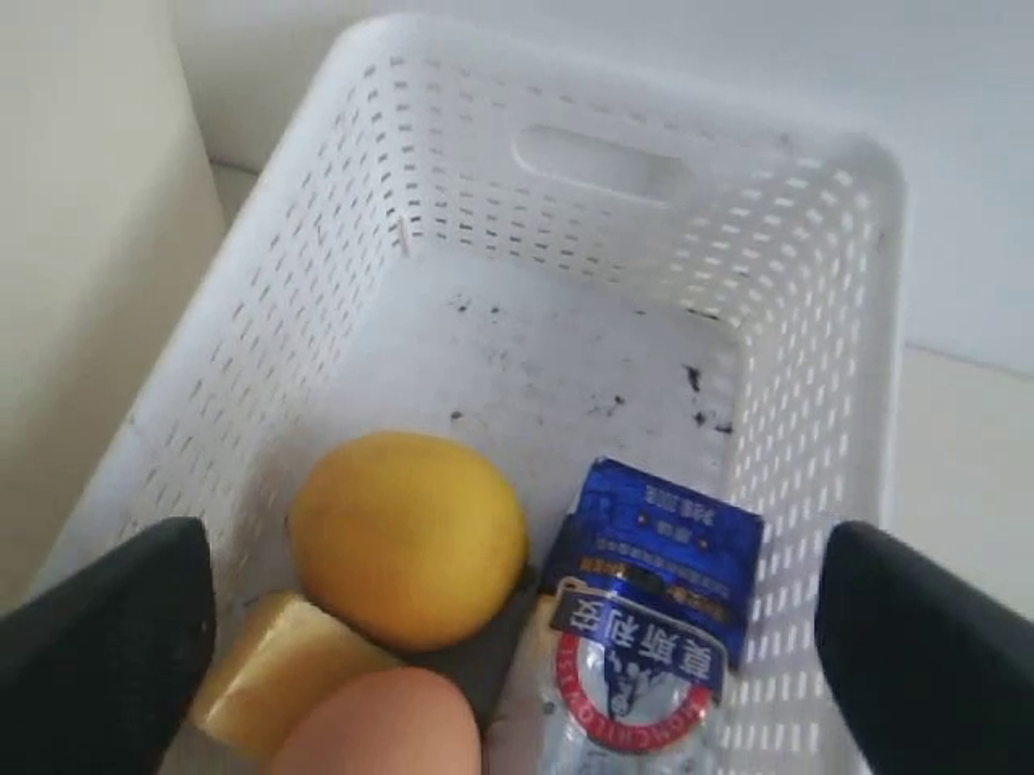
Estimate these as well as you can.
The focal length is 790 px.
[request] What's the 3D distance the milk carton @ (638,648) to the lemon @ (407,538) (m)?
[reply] 0.058 m.
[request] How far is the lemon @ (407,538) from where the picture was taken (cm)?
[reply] 18.4 cm.
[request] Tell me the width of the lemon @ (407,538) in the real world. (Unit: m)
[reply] 0.058 m.
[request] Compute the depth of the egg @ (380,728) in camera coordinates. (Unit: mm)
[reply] 159 mm.
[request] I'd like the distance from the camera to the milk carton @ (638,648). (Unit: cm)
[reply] 17.9 cm.
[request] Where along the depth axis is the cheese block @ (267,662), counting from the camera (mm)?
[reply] 175 mm.
